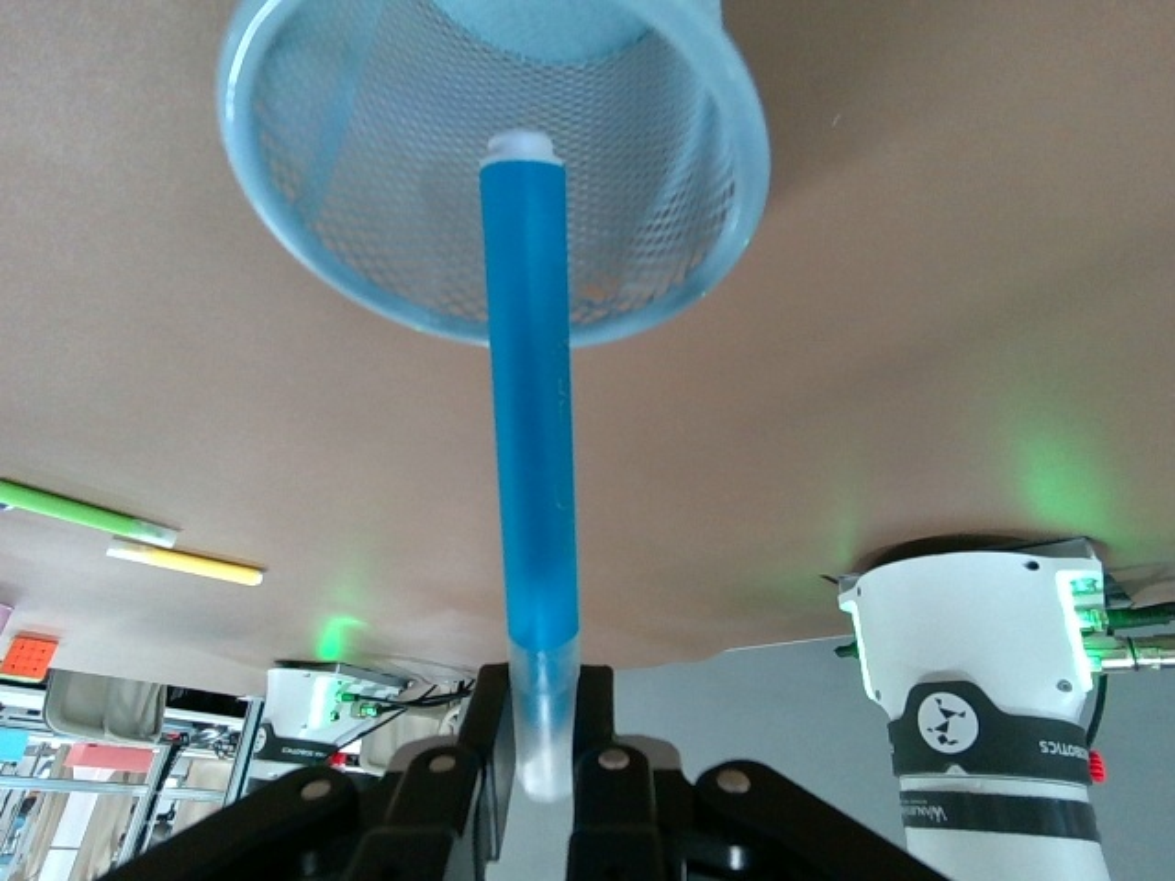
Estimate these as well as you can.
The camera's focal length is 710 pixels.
Which of the cup at 634,184 and the marker at 531,404 is at the front, depth-wise?
Answer:
The marker.
What is the real-world size of the marker at 531,404 at its longest in mm?
Answer:
139 millimetres.
How wide must the gripper open to fit around the marker at 531,404 in mm?
Answer:
15 millimetres.
